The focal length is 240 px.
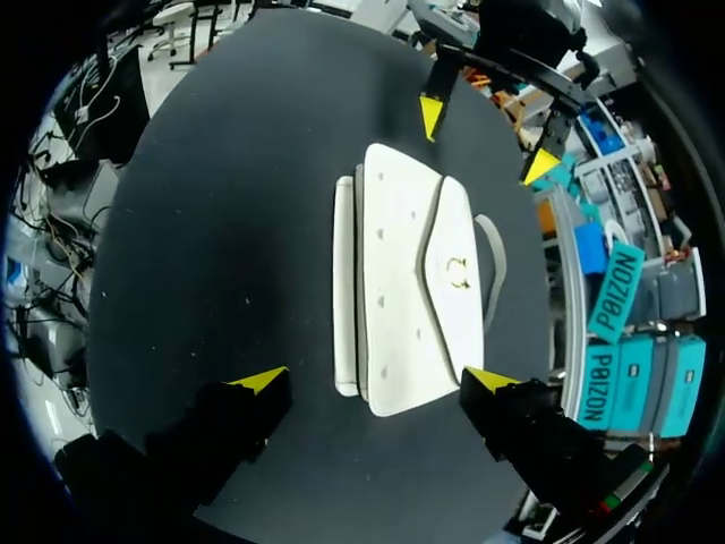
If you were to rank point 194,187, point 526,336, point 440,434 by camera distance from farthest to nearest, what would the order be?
point 526,336
point 440,434
point 194,187

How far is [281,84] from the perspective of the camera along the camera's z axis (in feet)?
0.659

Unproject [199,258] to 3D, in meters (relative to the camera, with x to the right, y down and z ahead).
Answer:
(-0.135, -0.017, 0.149)

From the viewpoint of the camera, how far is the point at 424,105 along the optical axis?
0.161 meters

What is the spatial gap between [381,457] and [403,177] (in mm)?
258

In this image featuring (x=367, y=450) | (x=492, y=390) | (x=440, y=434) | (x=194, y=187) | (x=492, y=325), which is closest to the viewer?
(x=492, y=390)

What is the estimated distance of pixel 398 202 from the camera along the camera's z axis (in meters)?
0.172

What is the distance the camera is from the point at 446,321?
17.8cm

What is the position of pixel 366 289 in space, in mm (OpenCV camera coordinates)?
(-5, 5, 149)

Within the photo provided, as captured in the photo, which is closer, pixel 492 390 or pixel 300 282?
pixel 492 390

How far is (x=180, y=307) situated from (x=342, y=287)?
0.137 metres

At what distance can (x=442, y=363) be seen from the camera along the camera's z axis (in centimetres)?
17.3

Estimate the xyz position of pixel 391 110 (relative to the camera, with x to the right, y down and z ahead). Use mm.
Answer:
(23, -238, 273)

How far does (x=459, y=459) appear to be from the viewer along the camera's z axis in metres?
0.236

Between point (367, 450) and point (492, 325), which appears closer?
point (367, 450)

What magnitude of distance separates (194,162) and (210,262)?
0.100 m

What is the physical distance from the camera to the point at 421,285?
0.565ft

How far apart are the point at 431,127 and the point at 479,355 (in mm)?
209

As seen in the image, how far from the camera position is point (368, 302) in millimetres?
148

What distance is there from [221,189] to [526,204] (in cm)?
52.8

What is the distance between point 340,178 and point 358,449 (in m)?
0.259

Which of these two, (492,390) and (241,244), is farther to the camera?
(241,244)

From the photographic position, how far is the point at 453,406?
240mm
